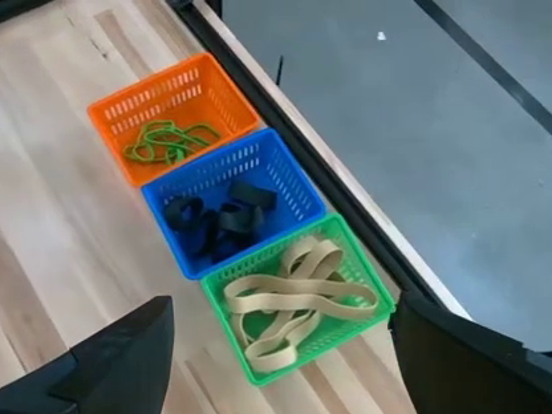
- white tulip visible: no
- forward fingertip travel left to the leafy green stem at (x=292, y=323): not in this picture
